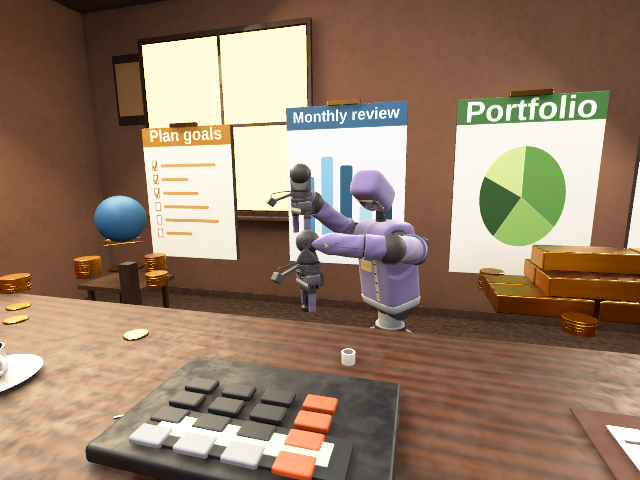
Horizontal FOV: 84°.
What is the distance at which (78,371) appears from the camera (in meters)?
0.91

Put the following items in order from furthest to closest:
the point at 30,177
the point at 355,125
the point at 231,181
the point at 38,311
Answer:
the point at 30,177, the point at 231,181, the point at 355,125, the point at 38,311

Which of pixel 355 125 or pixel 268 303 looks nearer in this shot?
pixel 355 125

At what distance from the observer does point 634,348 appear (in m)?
2.67

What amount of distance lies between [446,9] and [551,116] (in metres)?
1.78

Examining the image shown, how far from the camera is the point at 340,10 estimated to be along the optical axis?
3101 mm

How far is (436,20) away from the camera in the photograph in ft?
9.60

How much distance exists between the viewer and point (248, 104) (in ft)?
11.16

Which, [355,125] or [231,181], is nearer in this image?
[355,125]

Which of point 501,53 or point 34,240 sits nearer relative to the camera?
point 501,53

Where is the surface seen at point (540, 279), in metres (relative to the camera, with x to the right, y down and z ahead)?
(0.789, 0.141, 1.277)

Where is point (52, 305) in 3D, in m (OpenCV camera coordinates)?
(-1.040, 0.255, 1.387)

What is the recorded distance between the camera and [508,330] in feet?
9.85

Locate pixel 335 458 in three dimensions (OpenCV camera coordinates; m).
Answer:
(0.025, 0.348, 0.567)

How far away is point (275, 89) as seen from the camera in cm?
330.8

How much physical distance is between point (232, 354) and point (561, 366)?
0.86 m

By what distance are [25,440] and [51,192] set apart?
363.8 centimetres

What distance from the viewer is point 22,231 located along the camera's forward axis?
327.4cm

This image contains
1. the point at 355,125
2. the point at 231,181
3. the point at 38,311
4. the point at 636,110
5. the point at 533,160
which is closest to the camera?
the point at 38,311

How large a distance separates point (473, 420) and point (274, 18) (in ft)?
11.68

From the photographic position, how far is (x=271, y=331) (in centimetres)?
113.3

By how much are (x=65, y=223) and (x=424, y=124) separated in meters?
3.67

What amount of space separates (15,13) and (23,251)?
83.17 inches
